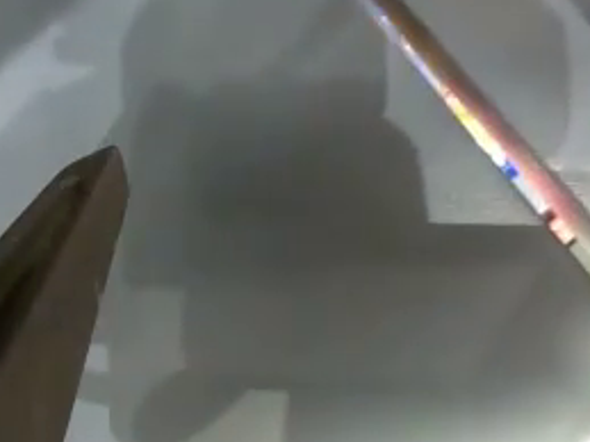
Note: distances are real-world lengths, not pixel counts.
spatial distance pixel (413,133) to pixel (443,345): 4.2 cm.
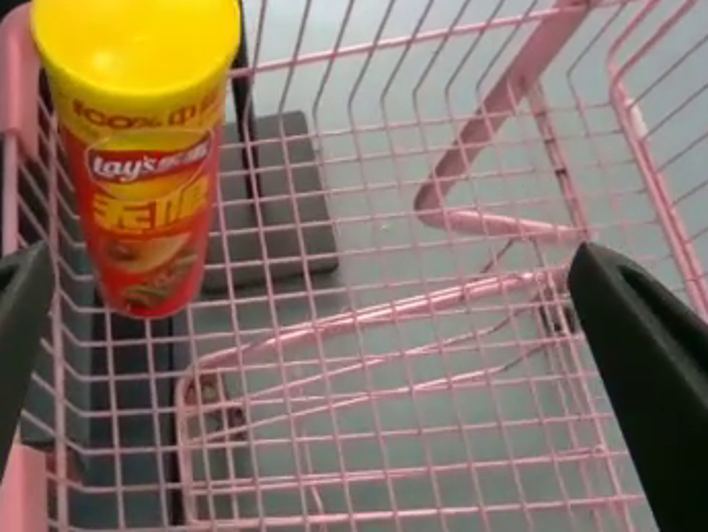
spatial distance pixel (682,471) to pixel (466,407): 92.4 cm.
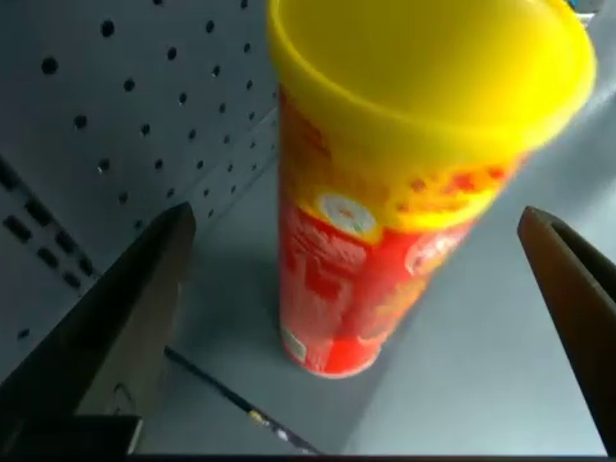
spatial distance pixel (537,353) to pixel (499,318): 3.0 cm.
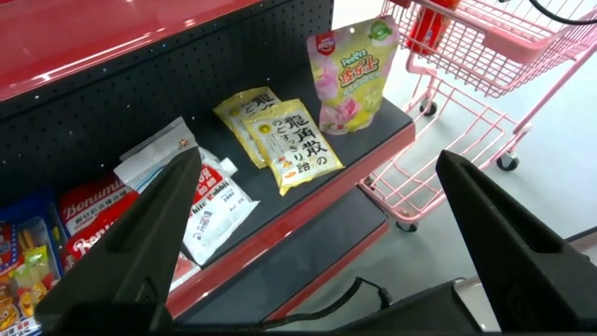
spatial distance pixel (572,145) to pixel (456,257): 70.8 cm.
